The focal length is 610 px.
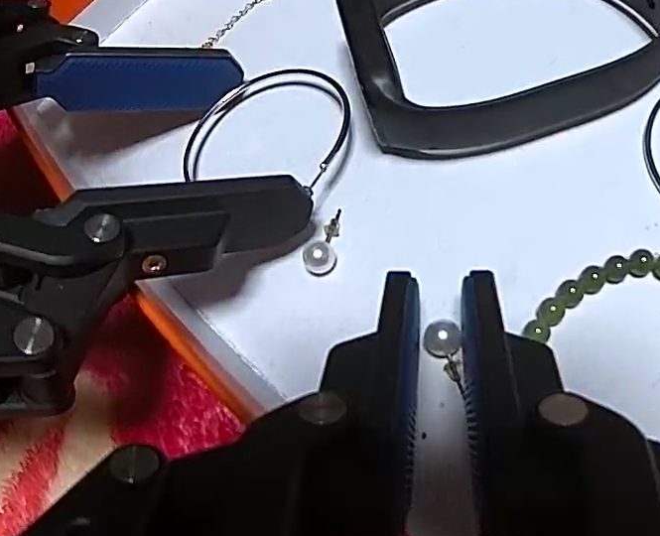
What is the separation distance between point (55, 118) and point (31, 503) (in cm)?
13.4

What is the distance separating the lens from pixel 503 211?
0.138 metres

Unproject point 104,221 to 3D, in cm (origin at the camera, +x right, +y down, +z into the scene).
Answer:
(-4.3, -0.7, 11.1)

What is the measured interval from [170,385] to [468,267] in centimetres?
7.9

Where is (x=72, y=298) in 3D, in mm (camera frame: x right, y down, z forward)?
(-47, 7, 104)

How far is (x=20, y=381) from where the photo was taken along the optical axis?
3.68 inches

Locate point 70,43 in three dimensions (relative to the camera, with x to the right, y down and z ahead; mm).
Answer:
(-75, -58, 152)

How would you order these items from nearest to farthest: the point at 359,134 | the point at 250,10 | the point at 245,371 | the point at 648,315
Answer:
the point at 648,315 → the point at 245,371 → the point at 359,134 → the point at 250,10

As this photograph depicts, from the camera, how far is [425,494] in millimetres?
119

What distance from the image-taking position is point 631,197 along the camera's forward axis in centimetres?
12.8

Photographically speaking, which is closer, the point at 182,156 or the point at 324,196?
the point at 324,196

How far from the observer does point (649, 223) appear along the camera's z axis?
0.407 feet

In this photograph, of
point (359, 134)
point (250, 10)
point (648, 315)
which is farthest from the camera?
point (250, 10)

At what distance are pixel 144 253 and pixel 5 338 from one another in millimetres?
36

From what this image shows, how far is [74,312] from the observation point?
10.2 centimetres

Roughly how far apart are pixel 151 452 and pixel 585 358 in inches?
3.39

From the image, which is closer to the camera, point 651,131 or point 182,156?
point 651,131

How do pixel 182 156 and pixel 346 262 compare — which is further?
pixel 182 156

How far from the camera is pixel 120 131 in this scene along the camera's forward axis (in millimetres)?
192

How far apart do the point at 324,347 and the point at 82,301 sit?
0.057 meters

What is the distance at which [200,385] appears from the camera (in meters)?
0.147

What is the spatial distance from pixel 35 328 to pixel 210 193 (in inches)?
1.90

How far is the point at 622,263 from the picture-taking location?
0.400 ft
